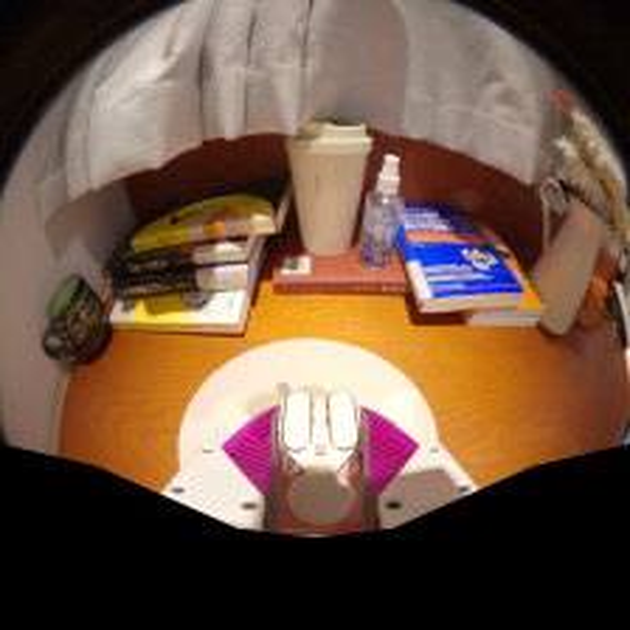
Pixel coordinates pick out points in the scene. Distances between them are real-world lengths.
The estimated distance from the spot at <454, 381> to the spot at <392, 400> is 7.4 centimetres.
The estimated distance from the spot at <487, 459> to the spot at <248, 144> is 48.9 centimetres.
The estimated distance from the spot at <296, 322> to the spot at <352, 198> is 15.0 centimetres.
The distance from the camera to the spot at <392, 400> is 20.5 centimetres.
